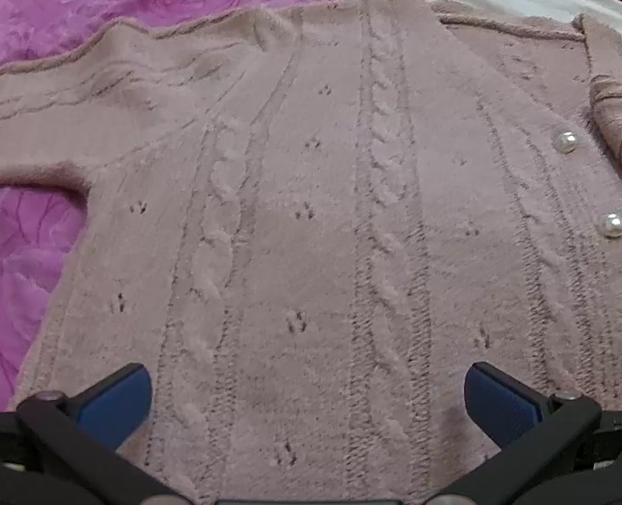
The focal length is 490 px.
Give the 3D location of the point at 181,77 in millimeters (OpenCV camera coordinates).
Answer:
(-82, -111, 290)

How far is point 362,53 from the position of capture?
0.300 metres

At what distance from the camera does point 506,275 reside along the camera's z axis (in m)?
0.187

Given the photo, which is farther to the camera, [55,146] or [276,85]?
[276,85]

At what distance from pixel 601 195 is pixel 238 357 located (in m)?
0.185

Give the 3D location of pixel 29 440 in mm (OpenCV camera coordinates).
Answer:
(-54, 36, 78)

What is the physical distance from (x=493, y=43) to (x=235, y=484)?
32.1 cm

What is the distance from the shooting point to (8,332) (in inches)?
6.95

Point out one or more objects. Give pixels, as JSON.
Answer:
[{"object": "dusty pink cable-knit cardigan", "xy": [334, 212]}]

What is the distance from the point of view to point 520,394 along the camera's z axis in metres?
0.106

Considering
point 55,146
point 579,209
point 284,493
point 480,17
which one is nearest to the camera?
point 284,493

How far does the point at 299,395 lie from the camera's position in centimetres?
16.6

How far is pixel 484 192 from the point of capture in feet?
0.714

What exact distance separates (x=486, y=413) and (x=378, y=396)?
4.9cm

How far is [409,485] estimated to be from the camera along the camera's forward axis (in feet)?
0.482

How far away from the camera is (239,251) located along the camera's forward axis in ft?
0.654

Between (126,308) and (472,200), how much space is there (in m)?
0.156

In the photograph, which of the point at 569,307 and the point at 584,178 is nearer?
the point at 569,307
